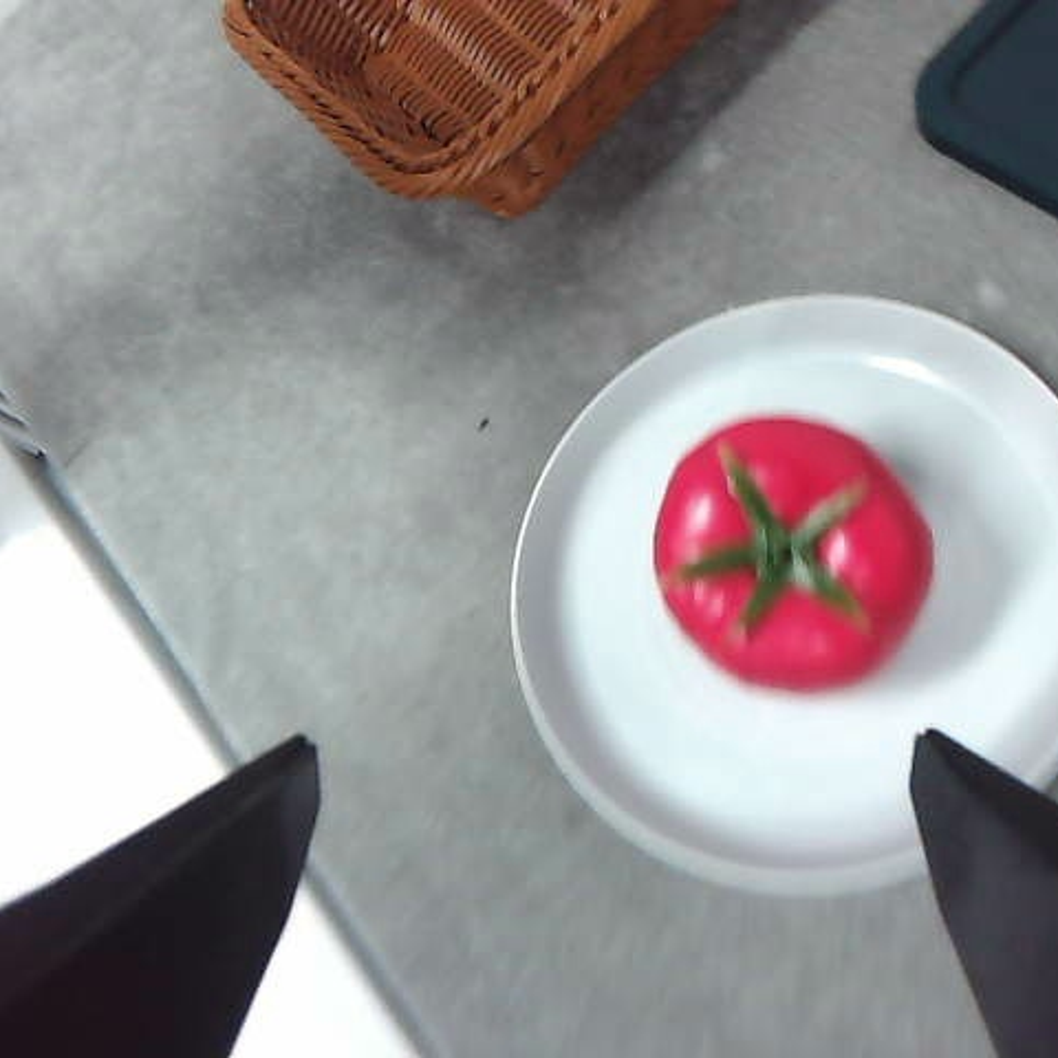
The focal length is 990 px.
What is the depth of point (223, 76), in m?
0.524
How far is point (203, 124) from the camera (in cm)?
51.5
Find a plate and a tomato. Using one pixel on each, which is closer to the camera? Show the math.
Plate: at (770, 792), depth: about 30.0 cm
Tomato: at (796, 560), depth: about 26.2 cm
Depths: 26.2 < 30.0
Closer: tomato
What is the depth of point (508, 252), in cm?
41.3
